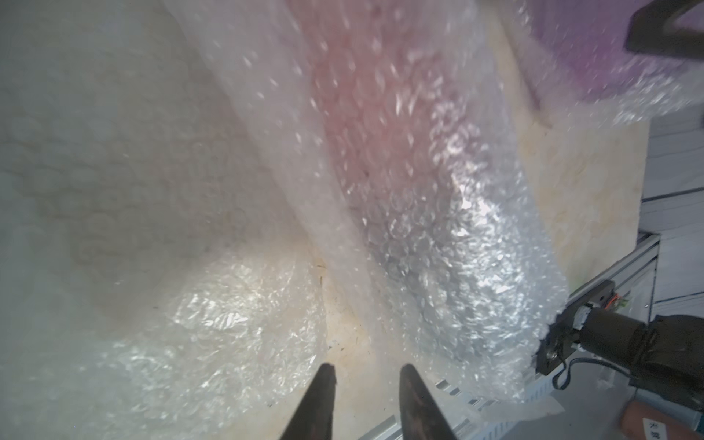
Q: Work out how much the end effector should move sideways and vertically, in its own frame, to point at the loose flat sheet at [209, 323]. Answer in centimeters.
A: left 8.8 cm, down 2.9 cm
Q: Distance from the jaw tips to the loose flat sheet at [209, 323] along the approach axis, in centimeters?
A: around 4.5 cm
